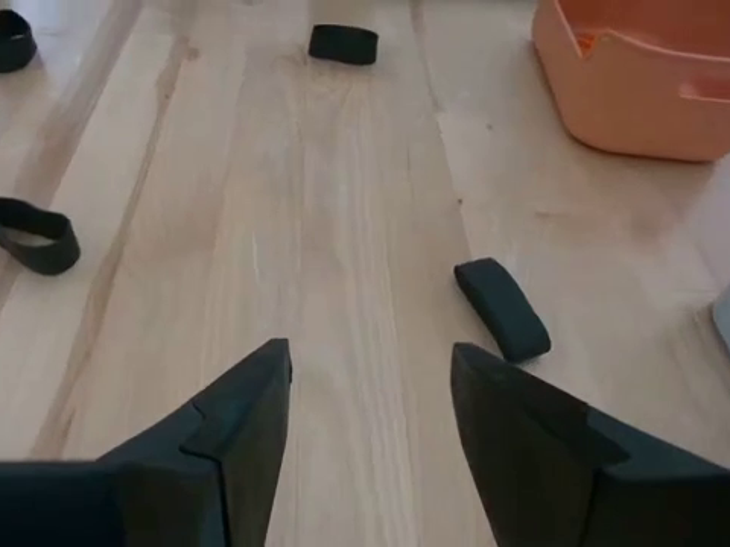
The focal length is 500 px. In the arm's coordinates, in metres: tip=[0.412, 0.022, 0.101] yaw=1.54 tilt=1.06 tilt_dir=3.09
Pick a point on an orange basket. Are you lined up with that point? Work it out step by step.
Orange basket: at (677, 73)
Going straight down, the gripper lands at: (347, 501)
Gap right in the picture ≈ 0.188 m
Gap up in the picture ≈ 0.213 m
Picture right, in the arm's axes = (cos(yaw), sin(yaw)) = (cos(1.54), sin(1.54)) = (0.031, 1.000)
Picture up, in the arm's axes = (-sin(yaw), cos(yaw)) = (-1.000, 0.031)
Move = gap right · picture right + gap up · picture up = 0.188 · (0.031, 1.000) + 0.213 · (-1.000, 0.031) = (-0.207, 0.195) m
New position = tip + move = (0.412, 0.022) + (-0.207, 0.195) = (0.205, 0.217) m
Length of the move = √((-0.207)² + 0.195²) = 0.284 m
Lined up (within 0.02 m)? 0.284 ≥ 0.02, so no
